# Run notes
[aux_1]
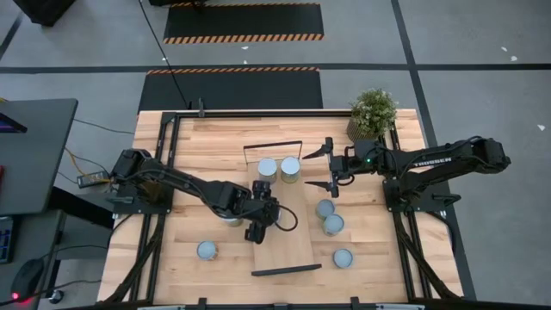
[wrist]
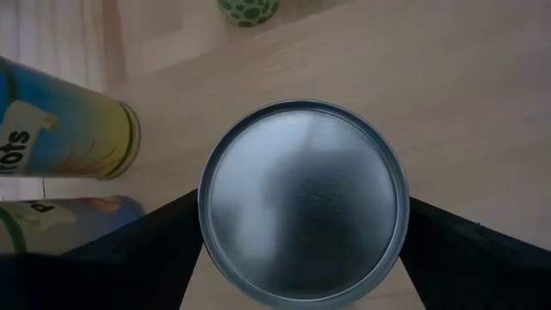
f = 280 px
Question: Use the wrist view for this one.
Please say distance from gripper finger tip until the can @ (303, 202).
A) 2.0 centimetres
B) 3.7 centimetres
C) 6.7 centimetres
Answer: A) 2.0 centimetres

